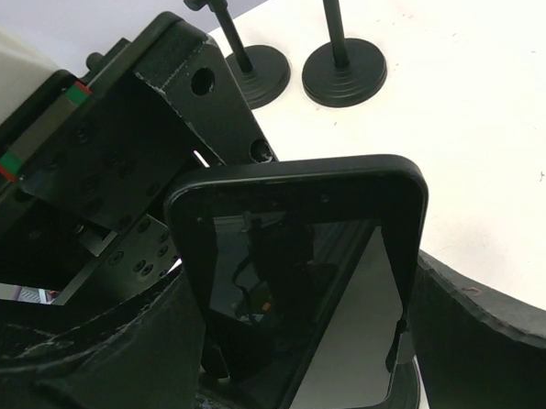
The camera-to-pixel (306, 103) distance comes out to 0.52 meters.
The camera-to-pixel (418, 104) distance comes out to 0.47 meters.
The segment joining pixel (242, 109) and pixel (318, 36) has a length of 0.51 meters.
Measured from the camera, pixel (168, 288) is 0.10 meters away.
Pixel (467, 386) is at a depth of 0.09 meters.
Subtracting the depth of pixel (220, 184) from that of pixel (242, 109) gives 0.02 meters.
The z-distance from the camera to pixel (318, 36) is 0.57 meters.
